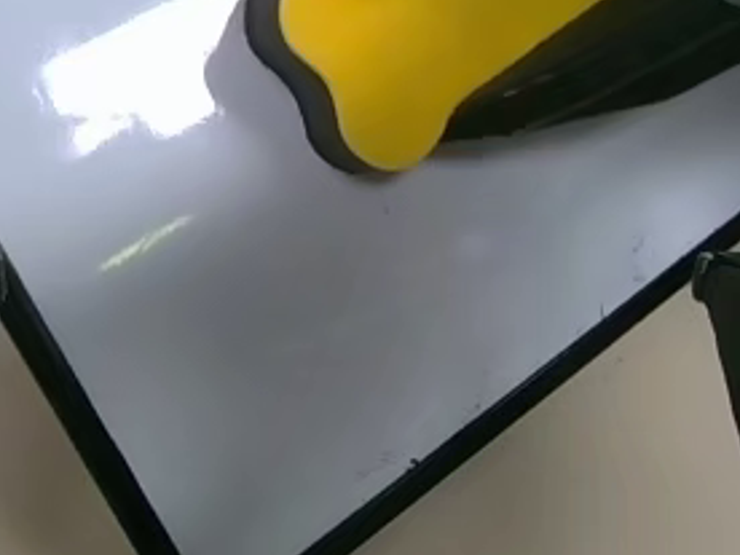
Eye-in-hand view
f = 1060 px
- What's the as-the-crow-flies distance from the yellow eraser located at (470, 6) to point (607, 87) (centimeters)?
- ~2.4 cm
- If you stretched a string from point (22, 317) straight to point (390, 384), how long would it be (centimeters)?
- ~6.0 cm
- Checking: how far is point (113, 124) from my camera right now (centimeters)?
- ~15.8 cm
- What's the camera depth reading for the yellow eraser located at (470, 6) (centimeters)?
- ~16.1 cm
